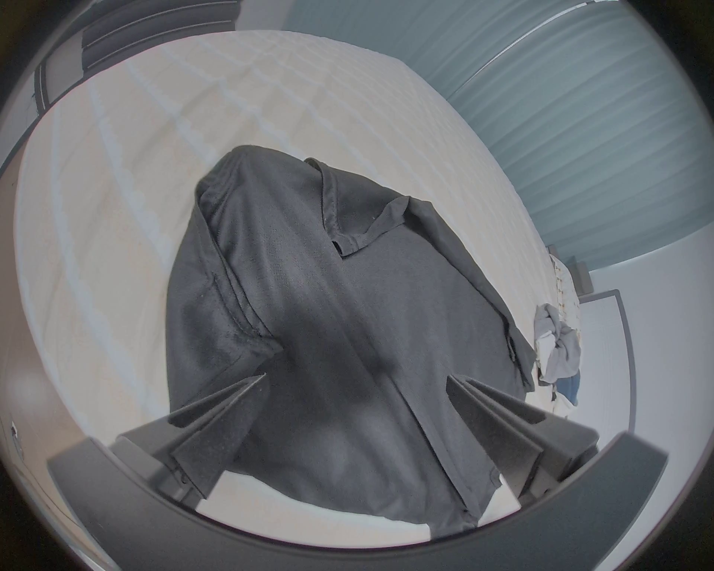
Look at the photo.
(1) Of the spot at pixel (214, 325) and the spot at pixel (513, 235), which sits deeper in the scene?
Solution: The spot at pixel (513, 235).
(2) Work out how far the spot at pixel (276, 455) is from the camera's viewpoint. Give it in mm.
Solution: 97 mm.
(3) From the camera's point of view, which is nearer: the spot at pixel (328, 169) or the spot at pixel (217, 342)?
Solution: The spot at pixel (217, 342).
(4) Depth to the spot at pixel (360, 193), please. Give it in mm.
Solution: 180 mm.
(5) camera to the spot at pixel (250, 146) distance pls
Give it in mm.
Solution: 134 mm.
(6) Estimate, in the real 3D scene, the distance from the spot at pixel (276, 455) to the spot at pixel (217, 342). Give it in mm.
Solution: 86 mm.
